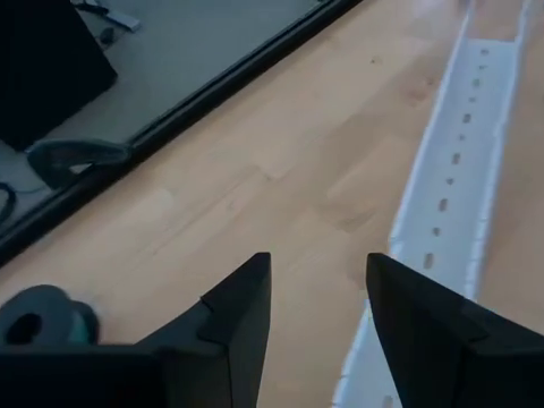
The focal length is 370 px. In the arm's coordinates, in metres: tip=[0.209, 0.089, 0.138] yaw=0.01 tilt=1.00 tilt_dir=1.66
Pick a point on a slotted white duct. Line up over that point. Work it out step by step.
Slotted white duct: pixel (457, 194)
Going straight down, the gripper lands at: (335, 380)
Gap right in the image ≈ 0.103 m
Gap up in the image ≈ 0.128 m
Image right, in the arm's axes = (cos(yaw), sin(yaw)) = (cos(0.01), sin(0.01)) = (1.000, 0.010)
Image up, in the arm's axes = (-sin(yaw), cos(yaw)) = (-0.010, 1.000)
Move = gap right × image right + gap up × image up = 0.103 × (1.000, 0.010) + 0.128 × (-0.010, 1.000) = (0.102, 0.129) m
Target = tip + move = (0.209, 0.089) + (0.102, 0.129) = (0.311, 0.218) m
Distance to move = √(0.102² + 0.129²) = 0.164 m
Already lined up (within 0.02 m)? 0.164 ≥ 0.02, so no
